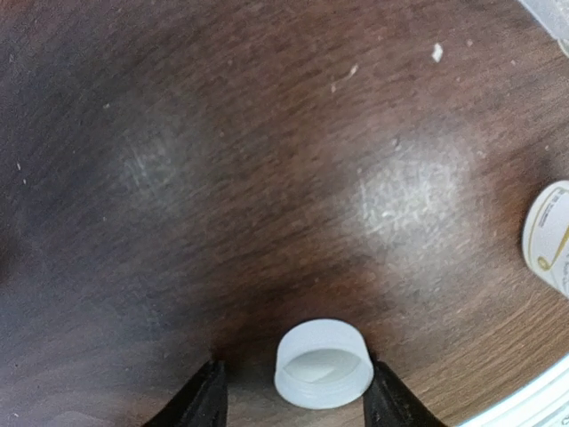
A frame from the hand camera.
Question: Please tell me how far I should go up or down in the gripper frame to center on the white cap seen at (324, 368). [metres]
Answer: Up 0.011 m.

Question: How far back from the lens is the white cap seen at (324, 368)?
1: 0.084 m
2: 0.166 m
Answer: 1

Question: Lateral offset, tool tip to the white cap seen at (324, 368) in metres?
Answer: Right 0.009 m.

